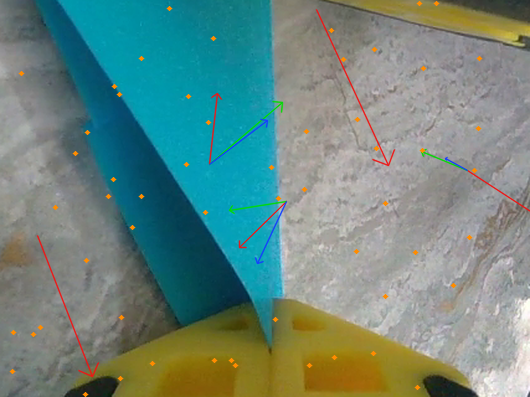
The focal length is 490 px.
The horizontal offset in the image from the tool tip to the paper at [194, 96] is 0.5 in left.
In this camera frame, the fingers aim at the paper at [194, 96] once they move up.
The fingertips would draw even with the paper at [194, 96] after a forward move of 0.2 in.
